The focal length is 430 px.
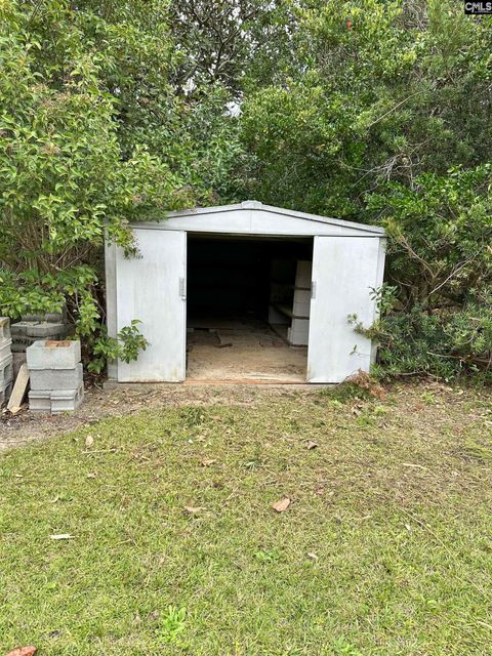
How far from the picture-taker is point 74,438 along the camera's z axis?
11.2 feet

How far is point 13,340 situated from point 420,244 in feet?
14.8

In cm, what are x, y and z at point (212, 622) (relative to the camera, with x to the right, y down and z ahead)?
(-14, 120, 175)

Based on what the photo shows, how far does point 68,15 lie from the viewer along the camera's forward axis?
4.40 metres

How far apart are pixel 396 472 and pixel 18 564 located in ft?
7.72

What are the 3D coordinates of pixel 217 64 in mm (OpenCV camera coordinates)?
(-575, -5382, 8742)

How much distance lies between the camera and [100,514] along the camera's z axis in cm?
243

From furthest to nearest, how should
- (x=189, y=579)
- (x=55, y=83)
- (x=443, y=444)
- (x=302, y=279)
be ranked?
1. (x=302, y=279)
2. (x=55, y=83)
3. (x=443, y=444)
4. (x=189, y=579)

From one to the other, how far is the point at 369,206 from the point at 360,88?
1562 millimetres

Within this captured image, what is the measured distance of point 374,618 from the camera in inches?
70.7

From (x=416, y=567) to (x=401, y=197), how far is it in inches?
147

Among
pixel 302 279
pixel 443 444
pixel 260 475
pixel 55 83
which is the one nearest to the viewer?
pixel 260 475

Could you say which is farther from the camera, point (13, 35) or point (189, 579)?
point (13, 35)

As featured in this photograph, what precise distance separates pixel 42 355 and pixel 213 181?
3228 millimetres

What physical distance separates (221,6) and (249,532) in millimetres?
9655

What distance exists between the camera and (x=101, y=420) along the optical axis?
12.3 feet

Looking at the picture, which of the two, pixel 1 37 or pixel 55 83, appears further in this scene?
pixel 55 83

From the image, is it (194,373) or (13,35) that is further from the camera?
(194,373)

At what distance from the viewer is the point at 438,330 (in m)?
4.86

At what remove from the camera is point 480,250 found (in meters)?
4.39

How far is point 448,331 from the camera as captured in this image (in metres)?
4.66

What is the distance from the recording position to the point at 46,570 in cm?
198

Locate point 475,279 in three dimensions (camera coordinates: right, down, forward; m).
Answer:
(2.56, -0.54, 4.80)
